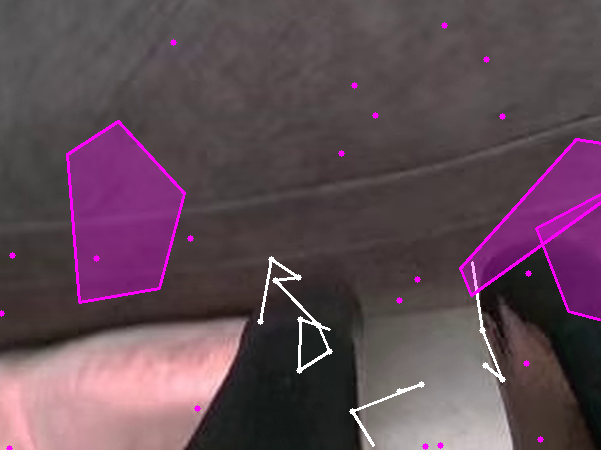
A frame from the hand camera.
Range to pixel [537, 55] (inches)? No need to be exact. 11
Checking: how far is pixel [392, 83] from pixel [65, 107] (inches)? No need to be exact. 4
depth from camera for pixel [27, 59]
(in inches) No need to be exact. 11
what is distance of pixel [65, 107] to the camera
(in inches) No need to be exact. 11
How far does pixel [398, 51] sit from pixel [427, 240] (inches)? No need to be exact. 4
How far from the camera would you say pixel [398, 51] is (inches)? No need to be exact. 11
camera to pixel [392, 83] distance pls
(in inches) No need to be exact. 11
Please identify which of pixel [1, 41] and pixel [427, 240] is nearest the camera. pixel [1, 41]
